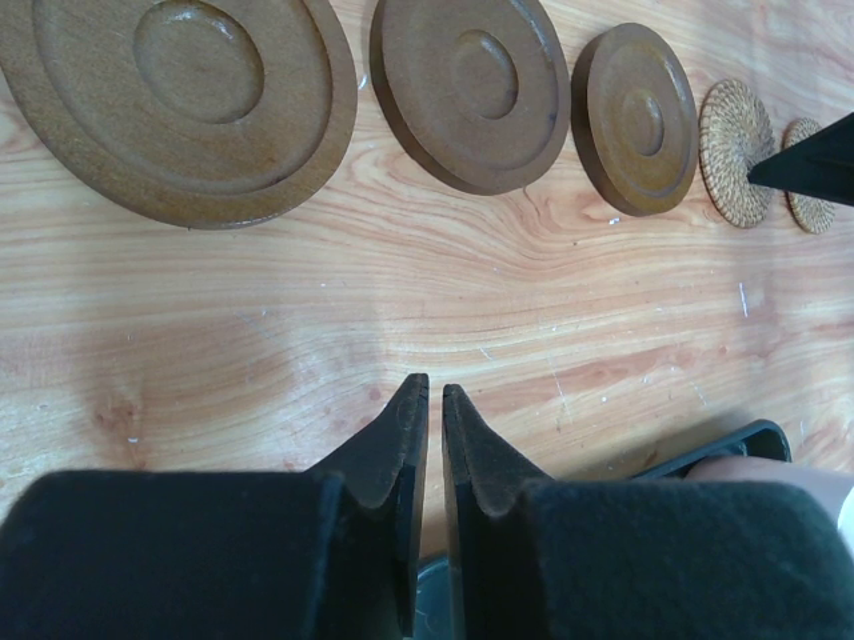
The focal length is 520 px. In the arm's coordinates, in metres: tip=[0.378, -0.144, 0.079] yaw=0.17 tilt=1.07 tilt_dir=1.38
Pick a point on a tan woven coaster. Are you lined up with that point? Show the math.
Tan woven coaster: at (737, 136)
Where the gripper would land if lowered vertically: (340, 382)
Gap right in the image ≈ 0.295 m
Gap up in the image ≈ 0.182 m
Image right, in the arm's axes = (cos(yaw), sin(yaw)) = (cos(0.17), sin(0.17)) = (0.986, 0.169)
Image up, in the arm's axes = (-sin(yaw), cos(yaw)) = (-0.169, 0.986)
Move = gap right * image right + gap up * image up = 0.295 * (0.986, 0.169) + 0.182 * (-0.169, 0.986) = (0.260, 0.229) m
Target = tip + move = (0.378, -0.144) + (0.260, 0.229) = (0.638, 0.085) m
Length of the move = sqrt(0.260^2 + 0.229^2) = 0.346 m
Lined up (within 0.02 m)? 0.346 >= 0.02, so no
